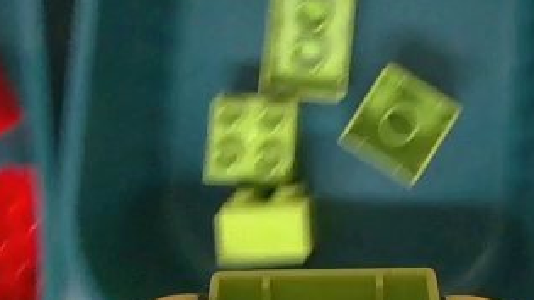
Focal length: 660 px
Input: Tell me how wide the green brick @ <253, 126> is. I need it in centimetres. Return JSON.
Output: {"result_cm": 3.3}
Input: What's the actual width across the light green lego @ <404, 117>? I need it in centimetres. Return JSON.
Output: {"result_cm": 3.2}
Input: What depth does the camera see the green brick @ <253, 126> at? I need it in centimetres. Return JSON.
Output: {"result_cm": 24.9}
Input: Camera-to-light green lego @ <404, 117> range? I need it in centimetres. Return JSON.
Output: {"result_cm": 24.3}
Input: Measure the light green lego @ <404, 117> to the green brick @ <253, 126>, straight line. I need it in centimetres. Return JSON.
Output: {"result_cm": 5.6}
